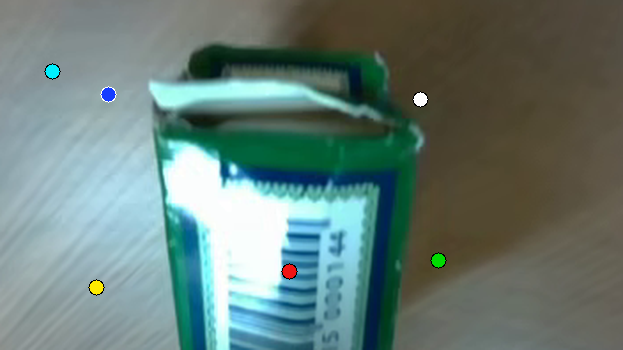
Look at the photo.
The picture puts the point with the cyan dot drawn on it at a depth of 10.7 centimetres.
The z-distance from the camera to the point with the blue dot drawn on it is 10.6 centimetres.
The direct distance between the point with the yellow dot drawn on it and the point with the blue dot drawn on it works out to 4.4 centimetres.
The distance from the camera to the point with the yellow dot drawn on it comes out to 12.3 centimetres.
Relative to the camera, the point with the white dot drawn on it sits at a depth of 9.2 centimetres.
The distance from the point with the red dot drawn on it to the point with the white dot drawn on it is 4.6 centimetres.
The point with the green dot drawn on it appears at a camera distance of 10.0 centimetres.
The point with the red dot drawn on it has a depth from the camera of 5.5 centimetres.
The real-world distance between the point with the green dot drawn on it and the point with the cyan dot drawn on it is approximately 7.9 centimetres.
